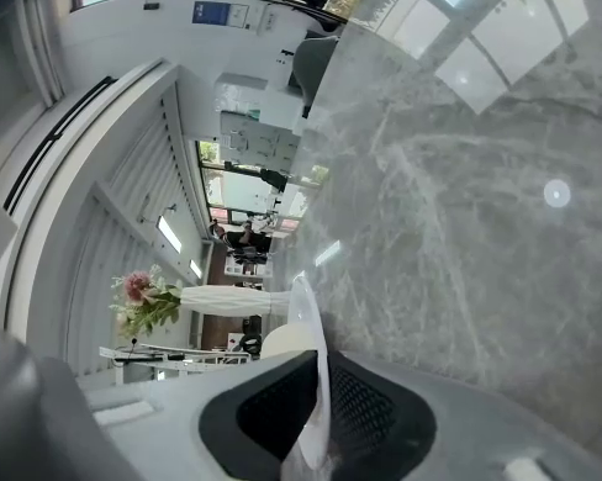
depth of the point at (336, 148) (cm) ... 17.1
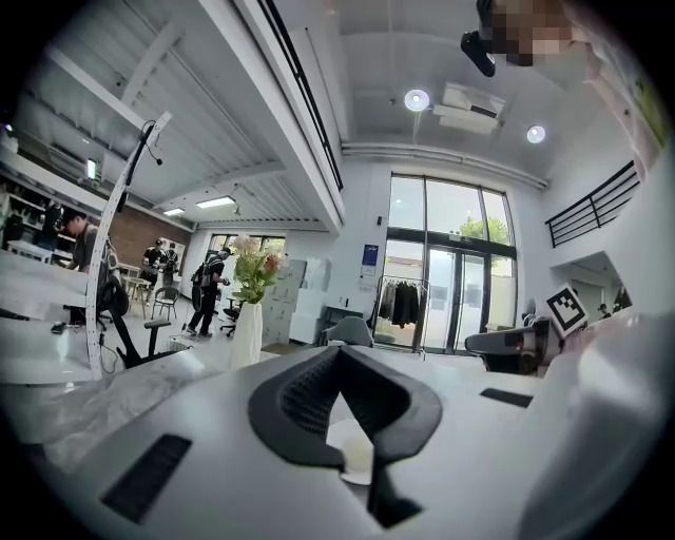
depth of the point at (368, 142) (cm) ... 336.7
